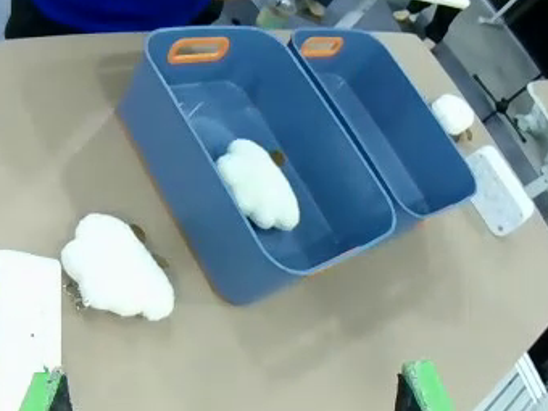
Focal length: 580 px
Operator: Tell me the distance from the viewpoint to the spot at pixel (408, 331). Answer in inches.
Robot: That's 26.7 in.
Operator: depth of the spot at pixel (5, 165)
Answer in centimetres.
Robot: Around 48.4 cm.
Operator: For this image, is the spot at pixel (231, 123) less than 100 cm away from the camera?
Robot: Yes
